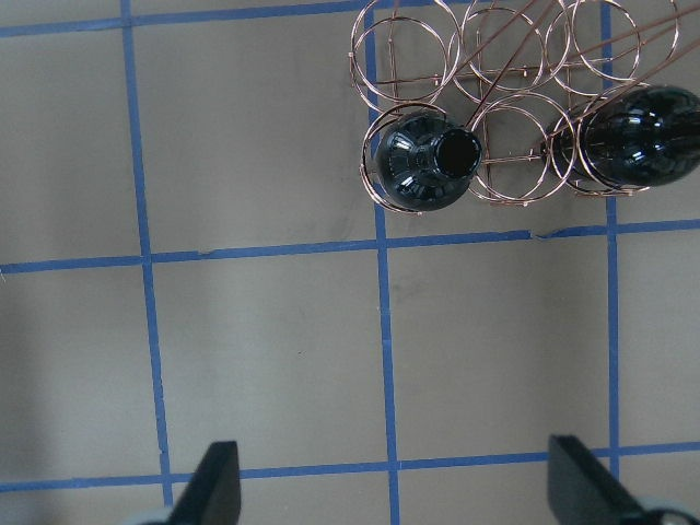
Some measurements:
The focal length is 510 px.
fingertips—the basket seen at (492, 66) distance?
[A] 22.8cm [B] 166.6cm [C] 85.9cm [D] 44.3cm

D

